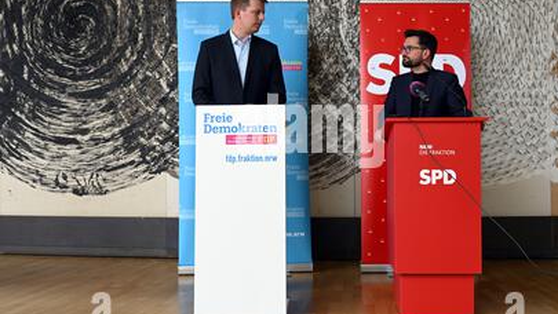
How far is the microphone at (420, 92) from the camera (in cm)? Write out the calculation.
Edges: (420, 81), (420, 101)
Real size across the view ≈ 10.1 cm
Apparent size = 101 − 81 = 20 px
Focal length ≈ 750 px
Distance = focal length × real size / apparent size = 750 × 10.1 / 20 = 378.8 cm
